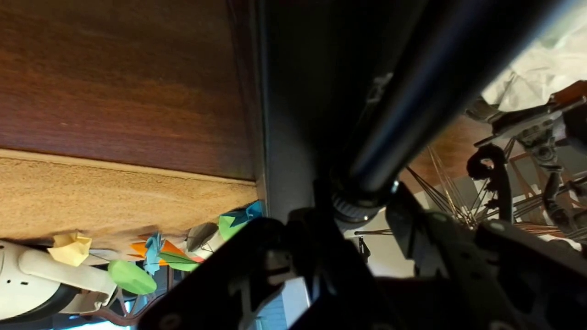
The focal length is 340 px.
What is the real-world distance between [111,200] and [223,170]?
5.05 inches

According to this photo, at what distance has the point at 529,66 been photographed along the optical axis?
0.222 metres

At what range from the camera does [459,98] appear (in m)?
0.081

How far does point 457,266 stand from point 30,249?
50.6 centimetres

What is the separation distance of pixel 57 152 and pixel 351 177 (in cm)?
23.2

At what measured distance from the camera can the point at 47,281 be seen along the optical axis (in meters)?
0.426

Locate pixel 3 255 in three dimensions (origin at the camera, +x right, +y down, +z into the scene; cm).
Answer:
(-34.3, 10.4, 39.5)

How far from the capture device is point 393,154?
0.110m

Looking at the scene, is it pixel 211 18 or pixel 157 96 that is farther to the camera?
pixel 157 96

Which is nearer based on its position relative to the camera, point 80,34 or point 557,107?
point 80,34

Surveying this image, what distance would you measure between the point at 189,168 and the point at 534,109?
294mm

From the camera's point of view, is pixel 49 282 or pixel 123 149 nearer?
pixel 123 149

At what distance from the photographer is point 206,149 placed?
11.40 inches

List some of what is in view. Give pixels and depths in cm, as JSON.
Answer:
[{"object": "white headset", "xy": [27, 284], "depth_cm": 40.6}, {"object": "beige cloth", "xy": [92, 197], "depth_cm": 34.1}, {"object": "ribbed collar", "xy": [351, 212], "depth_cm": 14.7}]

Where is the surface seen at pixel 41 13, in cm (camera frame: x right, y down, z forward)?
(-10.8, -6.4, 14.2)

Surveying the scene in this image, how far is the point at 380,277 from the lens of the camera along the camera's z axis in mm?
97

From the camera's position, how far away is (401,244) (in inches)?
5.68

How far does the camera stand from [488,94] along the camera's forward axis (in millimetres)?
264
